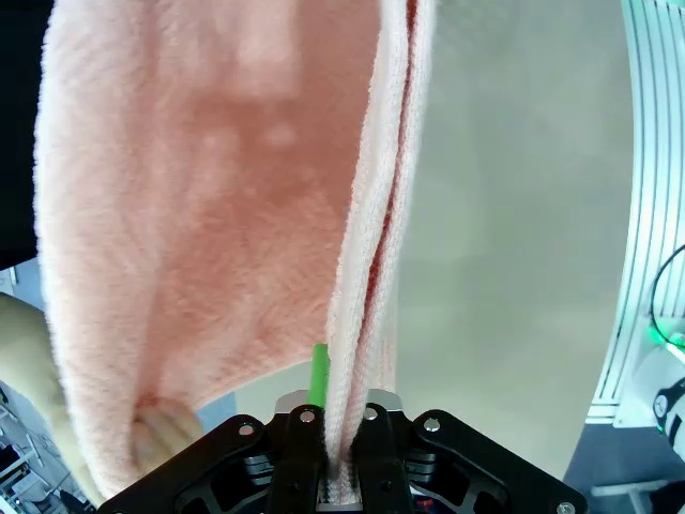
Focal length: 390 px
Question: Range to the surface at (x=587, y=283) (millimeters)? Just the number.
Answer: 452

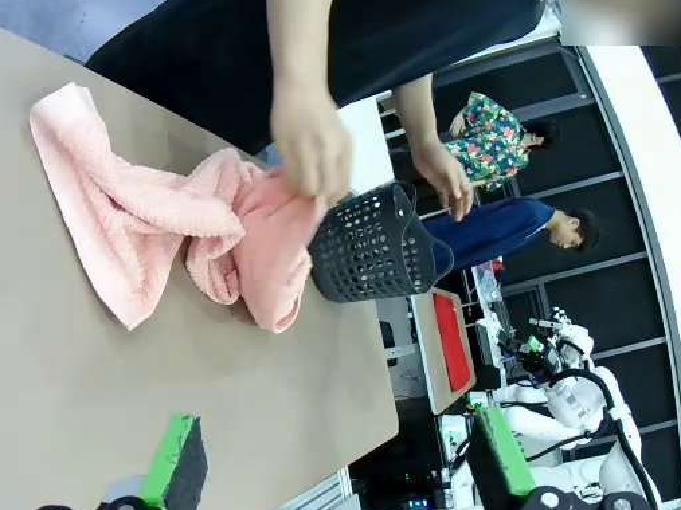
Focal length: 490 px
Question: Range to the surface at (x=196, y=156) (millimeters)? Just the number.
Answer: 709

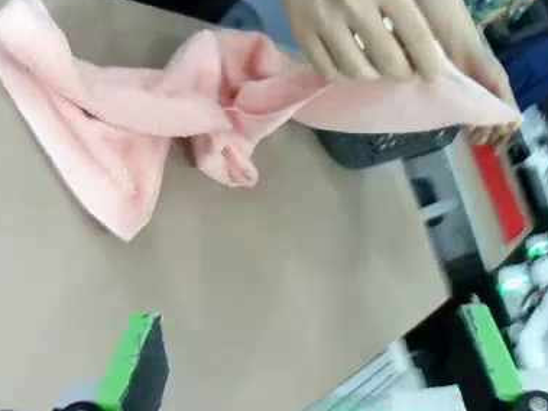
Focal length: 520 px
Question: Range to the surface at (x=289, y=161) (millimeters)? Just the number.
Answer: 851

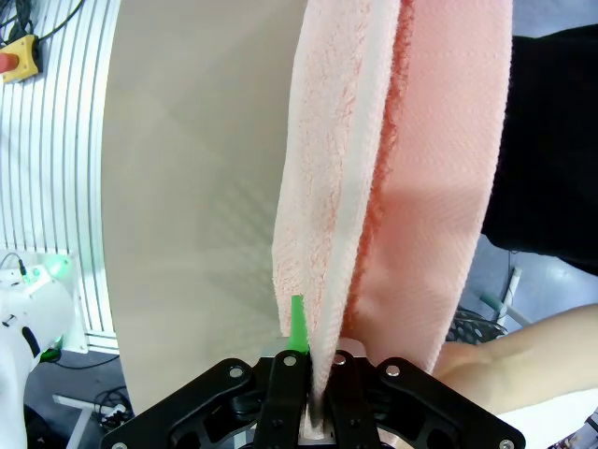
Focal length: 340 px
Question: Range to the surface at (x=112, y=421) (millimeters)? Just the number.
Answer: 1509

